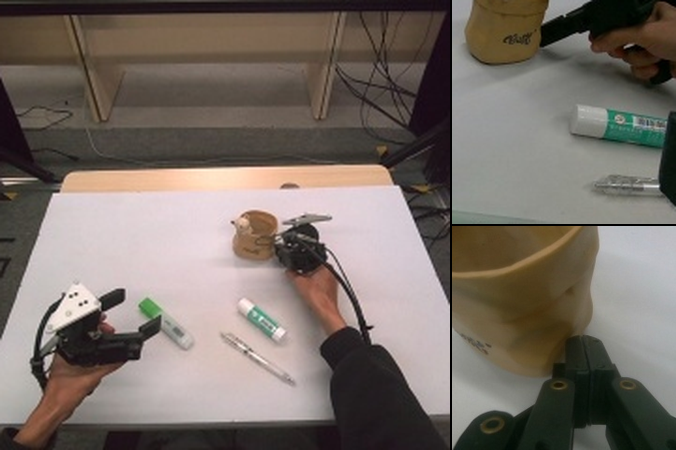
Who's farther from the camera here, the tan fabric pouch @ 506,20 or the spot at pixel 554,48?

the spot at pixel 554,48

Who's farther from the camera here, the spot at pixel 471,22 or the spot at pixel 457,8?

the spot at pixel 457,8

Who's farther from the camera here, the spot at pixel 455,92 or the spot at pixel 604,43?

the spot at pixel 604,43

